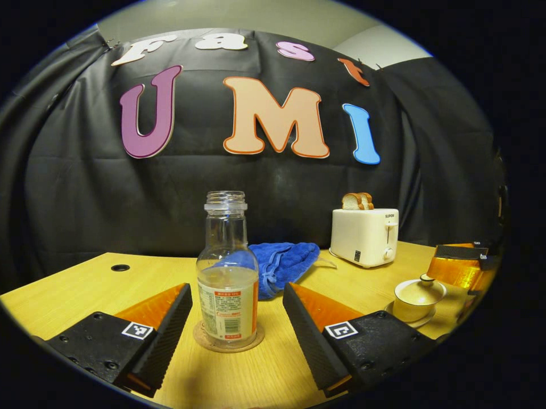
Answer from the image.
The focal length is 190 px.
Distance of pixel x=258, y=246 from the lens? 0.476 m.
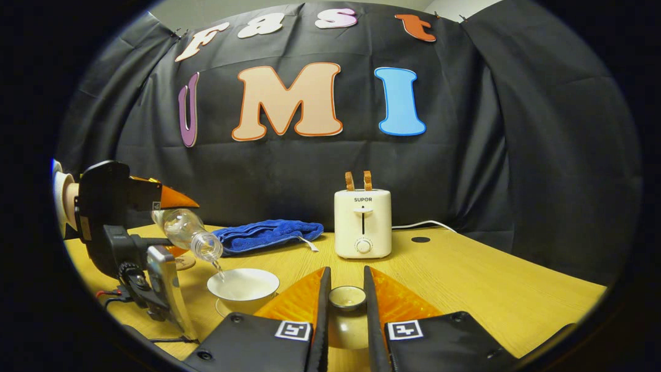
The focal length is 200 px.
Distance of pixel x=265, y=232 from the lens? 0.558 m.
